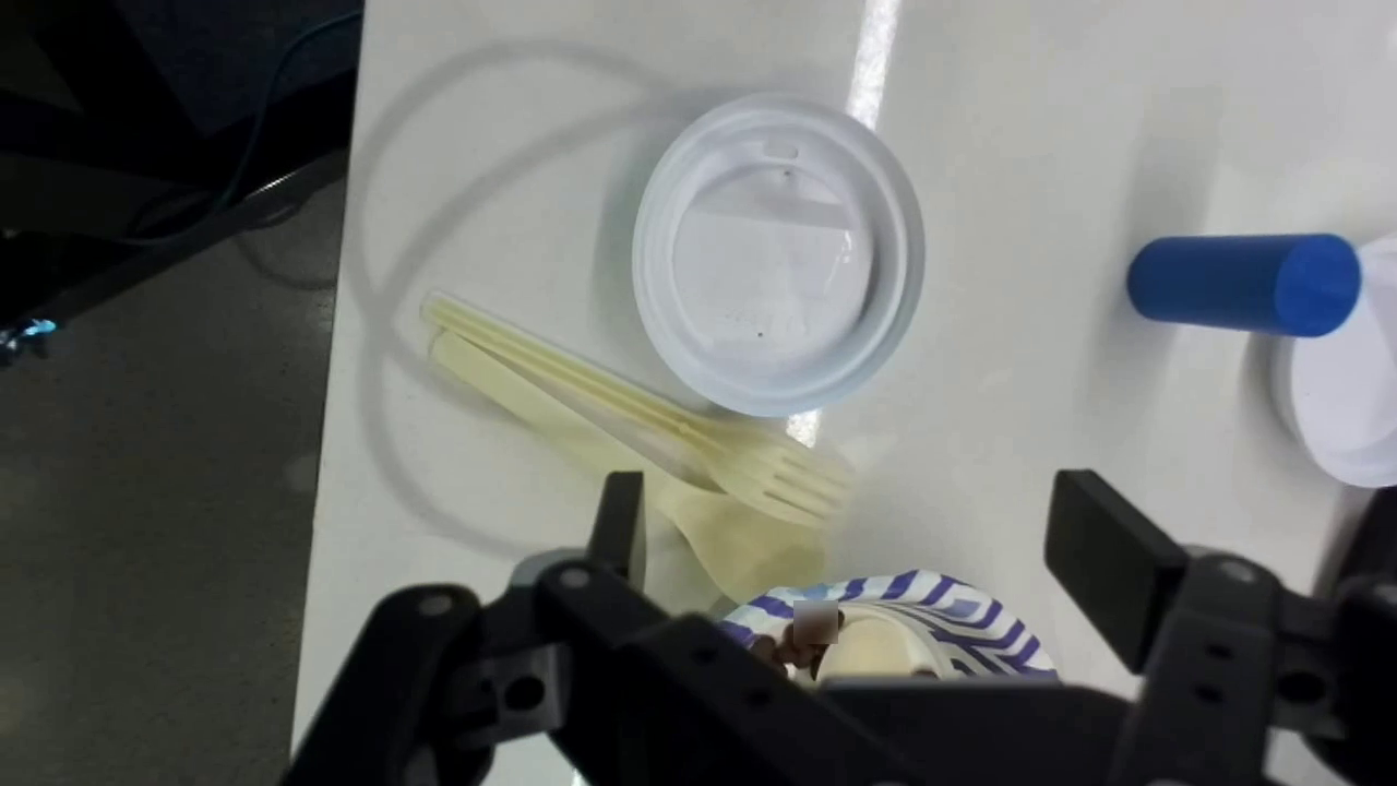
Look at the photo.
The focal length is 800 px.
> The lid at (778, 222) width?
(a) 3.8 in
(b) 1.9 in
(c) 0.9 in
a
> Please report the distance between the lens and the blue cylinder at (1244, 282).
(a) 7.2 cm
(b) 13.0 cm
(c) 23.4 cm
c
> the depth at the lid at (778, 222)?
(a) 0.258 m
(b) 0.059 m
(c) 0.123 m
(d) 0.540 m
a
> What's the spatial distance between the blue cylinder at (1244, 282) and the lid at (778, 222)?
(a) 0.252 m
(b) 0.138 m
b
